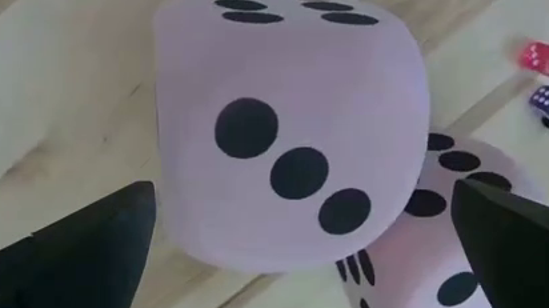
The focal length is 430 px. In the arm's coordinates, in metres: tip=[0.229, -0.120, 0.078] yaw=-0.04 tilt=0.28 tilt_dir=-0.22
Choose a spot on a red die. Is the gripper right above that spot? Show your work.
Red die: at (541, 58)
Where the gripper would land: (294, 175)
Gap right in the picture ~ 0.155 m
Gap up in the picture ~ 0.007 m
Picture right, in the arm's axes = (cos(yaw), sin(yaw)) = (cos(-0.04), sin(-0.04)) = (0.999, -0.040)
Picture up, in the arm's axes = (-sin(yaw), cos(yaw)) = (0.040, 0.999)
Move = gap right * picture right + gap up * picture up = 0.155 * (0.999, -0.040) + 0.007 * (0.040, 0.999) = (0.155, 0.001) m
New position = tip + move = (0.229, -0.120) + (0.155, 0.001) = (0.384, -0.119) m
Distance to move = sqrt(0.155**2 + 0.001**2) = 0.155 m
Lined up (within 0.02 m)? 0.155 >= 0.02, so no
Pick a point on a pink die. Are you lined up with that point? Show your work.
Pink die: at (292, 86)
Where the gripper would land: (294, 175)
Gap right in the picture ~ -0.001 m
Gap up in the picture ~ 0.027 m
Picture right, in the arm's axes = (cos(yaw), sin(yaw)) = (cos(-0.04), sin(-0.04)) = (0.999, -0.040)
Picture up, in the arm's axes = (-sin(yaw), cos(yaw)) = (0.040, 0.999)
Move = gap right * picture right + gap up * picture up = -0.001 * (0.999, -0.040) + 0.027 * (0.040, 0.999) = (0.000, 0.027) m
New position = tip + move = (0.229, -0.120) + (0.000, 0.027) = (0.229, -0.093) m
Distance to move = sqrt(0.000**2 + 0.027**2) = 0.027 m
Lined up (within 0.02 m)? 0.027 >= 0.02, so no
